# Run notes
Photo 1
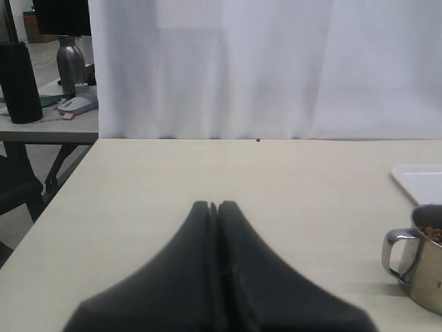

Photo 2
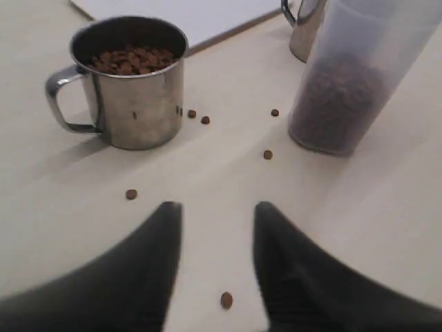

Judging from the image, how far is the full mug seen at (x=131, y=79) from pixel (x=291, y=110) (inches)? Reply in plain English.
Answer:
Close to 6.4 inches.
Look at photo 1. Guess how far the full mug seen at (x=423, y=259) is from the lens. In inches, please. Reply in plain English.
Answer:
Approximately 12.9 inches.
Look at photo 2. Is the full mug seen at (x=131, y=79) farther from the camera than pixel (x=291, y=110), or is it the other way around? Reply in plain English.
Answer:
Pixel (x=291, y=110), I'd say.
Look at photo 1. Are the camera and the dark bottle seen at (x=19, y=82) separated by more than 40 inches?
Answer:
No.
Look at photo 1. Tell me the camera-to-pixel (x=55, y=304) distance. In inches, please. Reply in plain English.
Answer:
I'd say 13.4 inches.
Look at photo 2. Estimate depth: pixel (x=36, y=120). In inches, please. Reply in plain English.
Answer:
Maybe 11.4 inches.
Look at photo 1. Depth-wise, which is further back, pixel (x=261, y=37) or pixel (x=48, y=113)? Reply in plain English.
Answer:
Pixel (x=48, y=113).
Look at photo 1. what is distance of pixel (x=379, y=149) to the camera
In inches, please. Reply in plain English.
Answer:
Roughly 25.6 inches.
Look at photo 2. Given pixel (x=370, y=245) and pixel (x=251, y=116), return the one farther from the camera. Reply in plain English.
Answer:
It would be pixel (x=251, y=116).
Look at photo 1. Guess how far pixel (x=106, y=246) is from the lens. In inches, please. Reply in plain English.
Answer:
I'd estimate 16.3 inches.
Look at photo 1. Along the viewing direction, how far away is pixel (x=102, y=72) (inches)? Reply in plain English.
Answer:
Roughly 24.9 inches from the viewpoint.
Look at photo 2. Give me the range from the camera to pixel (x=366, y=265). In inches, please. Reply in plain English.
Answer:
It's about 9.0 inches away.
